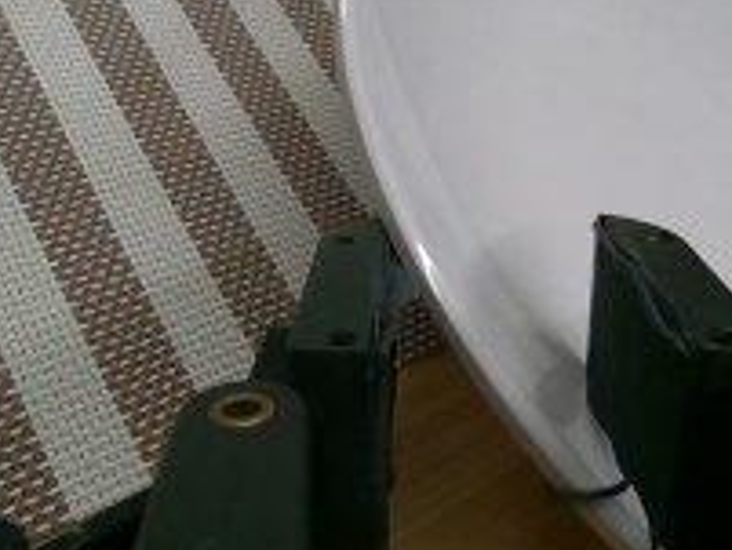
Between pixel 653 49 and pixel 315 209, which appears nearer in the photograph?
pixel 315 209

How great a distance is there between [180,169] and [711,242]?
0.107m

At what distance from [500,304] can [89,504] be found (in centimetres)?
6.2

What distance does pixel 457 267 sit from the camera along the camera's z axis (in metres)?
0.100

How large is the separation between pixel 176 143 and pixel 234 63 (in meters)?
0.026

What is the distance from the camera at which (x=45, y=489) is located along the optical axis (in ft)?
0.364

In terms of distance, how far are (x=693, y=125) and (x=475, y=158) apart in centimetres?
7.1

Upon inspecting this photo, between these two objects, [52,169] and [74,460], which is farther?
[52,169]

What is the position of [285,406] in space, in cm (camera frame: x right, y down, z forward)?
(-0.7, 1.1, 7.1)

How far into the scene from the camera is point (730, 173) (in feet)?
0.559

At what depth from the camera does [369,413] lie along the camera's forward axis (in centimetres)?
7.6

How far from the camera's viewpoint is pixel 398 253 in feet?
0.318

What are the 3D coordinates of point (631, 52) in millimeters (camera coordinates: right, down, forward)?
(60, -50, 172)

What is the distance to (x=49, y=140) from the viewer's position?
140mm

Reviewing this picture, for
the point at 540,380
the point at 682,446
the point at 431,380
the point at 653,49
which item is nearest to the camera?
the point at 682,446

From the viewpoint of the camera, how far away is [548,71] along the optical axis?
15.9 cm

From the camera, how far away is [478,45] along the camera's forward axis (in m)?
0.149

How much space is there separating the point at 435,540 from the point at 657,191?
0.083 m

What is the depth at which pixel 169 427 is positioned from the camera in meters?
0.121

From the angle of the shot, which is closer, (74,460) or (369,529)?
(369,529)

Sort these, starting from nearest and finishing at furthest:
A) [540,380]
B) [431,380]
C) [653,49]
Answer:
[540,380] → [431,380] → [653,49]

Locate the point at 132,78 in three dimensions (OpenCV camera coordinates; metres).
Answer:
(-0.044, -0.038, 0.153)

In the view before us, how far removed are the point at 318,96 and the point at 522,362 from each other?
8.9 centimetres
